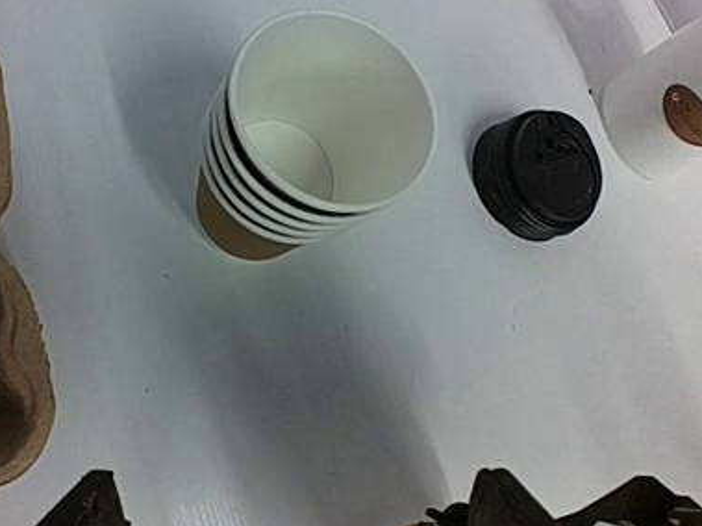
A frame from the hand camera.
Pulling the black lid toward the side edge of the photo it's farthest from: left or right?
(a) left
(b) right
(a)
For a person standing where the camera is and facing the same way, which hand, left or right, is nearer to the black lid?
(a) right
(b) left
(a)
